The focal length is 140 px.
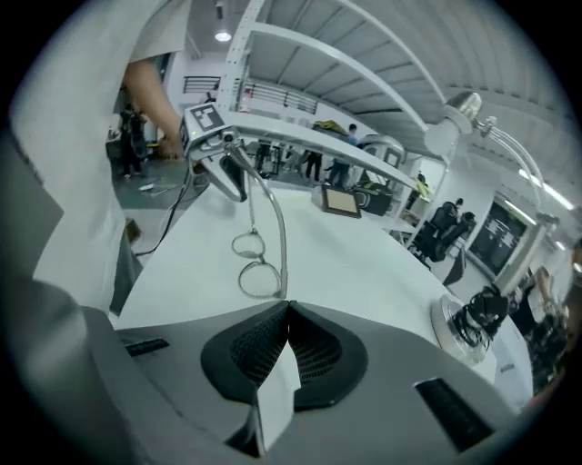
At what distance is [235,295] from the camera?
0.483 ft

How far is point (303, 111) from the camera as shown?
4.007 m

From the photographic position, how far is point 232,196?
226 millimetres

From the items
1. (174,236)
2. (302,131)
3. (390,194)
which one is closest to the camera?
(174,236)

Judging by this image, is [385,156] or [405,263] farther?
[385,156]

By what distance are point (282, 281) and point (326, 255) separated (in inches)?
4.35

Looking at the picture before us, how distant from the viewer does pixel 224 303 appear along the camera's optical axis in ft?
0.443

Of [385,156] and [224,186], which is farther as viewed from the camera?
[385,156]

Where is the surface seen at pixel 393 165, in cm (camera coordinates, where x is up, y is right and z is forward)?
(54.5, 84.4, 91.7)

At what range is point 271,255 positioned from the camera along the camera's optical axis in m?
0.220

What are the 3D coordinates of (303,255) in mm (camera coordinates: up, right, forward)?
(-43, 21, 237)

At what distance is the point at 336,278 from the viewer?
206 mm

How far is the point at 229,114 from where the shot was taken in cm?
38.2

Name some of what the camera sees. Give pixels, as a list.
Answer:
- glasses [258, 272]

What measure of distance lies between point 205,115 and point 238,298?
296mm

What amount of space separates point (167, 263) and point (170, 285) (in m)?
0.041

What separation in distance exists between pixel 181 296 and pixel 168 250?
93 millimetres

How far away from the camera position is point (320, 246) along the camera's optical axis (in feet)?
0.896
